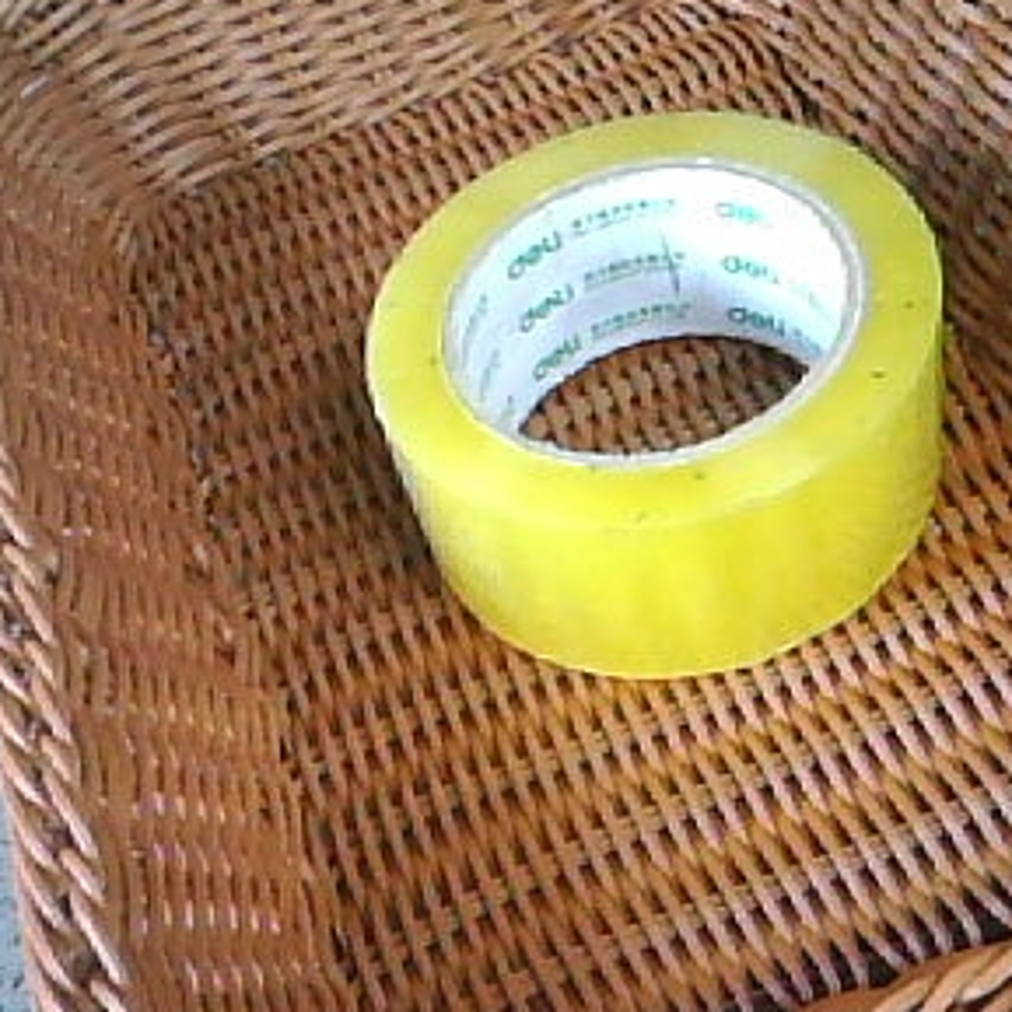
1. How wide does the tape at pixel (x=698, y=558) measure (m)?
About 0.107 m, judging by the image.
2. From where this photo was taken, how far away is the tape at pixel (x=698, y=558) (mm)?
About 306 mm.
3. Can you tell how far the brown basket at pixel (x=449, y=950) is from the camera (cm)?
Roughly 31.4 cm.
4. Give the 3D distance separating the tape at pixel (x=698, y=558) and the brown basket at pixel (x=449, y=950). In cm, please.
Straight line: 8.5 cm.
